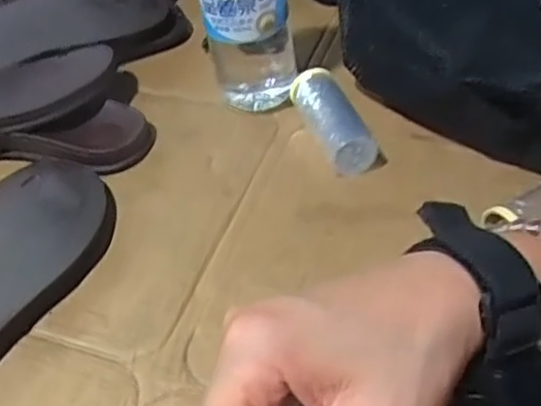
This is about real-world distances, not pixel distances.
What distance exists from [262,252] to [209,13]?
0.172 metres

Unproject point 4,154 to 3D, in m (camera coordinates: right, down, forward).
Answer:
(-0.204, -0.037, 0.500)

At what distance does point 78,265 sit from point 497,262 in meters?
0.257

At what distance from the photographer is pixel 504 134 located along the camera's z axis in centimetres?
44.0

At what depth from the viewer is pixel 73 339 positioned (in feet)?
1.261

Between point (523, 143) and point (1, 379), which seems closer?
point (1, 379)

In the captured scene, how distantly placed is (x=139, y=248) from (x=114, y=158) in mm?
87

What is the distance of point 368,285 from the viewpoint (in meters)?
0.253

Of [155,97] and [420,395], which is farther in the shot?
[155,97]

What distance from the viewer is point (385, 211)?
17.71 inches

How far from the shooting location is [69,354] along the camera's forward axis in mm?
377

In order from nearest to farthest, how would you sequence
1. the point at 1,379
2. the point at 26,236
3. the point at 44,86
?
the point at 1,379 < the point at 26,236 < the point at 44,86

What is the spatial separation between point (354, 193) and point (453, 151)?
0.085m

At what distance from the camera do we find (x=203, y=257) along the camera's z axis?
0.425 meters

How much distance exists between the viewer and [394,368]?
23.2 centimetres

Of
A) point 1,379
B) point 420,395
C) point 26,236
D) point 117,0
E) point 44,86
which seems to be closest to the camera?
point 420,395

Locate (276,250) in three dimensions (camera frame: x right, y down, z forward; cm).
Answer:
(0.3, 3.0, 42.6)

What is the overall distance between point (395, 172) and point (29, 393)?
10.84 inches

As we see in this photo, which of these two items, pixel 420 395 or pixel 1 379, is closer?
pixel 420 395

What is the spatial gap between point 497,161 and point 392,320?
10.79 inches

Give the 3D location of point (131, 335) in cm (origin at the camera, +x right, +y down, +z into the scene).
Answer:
(-8.0, 7.6, 38.4)

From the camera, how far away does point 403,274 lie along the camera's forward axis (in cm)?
26.0

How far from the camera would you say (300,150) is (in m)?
0.492
